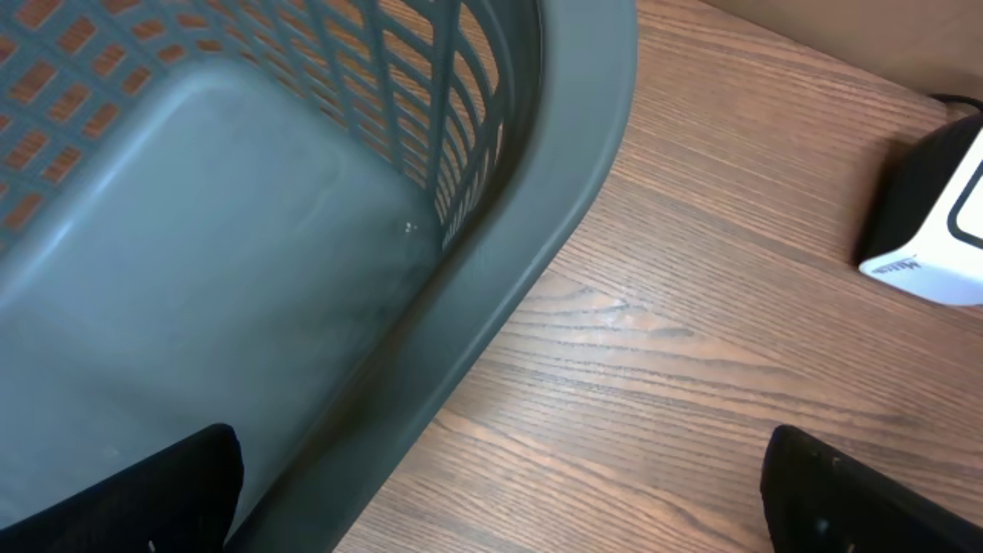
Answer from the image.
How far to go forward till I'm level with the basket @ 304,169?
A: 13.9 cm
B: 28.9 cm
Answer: B
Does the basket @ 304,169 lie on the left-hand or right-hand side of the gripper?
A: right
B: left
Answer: B
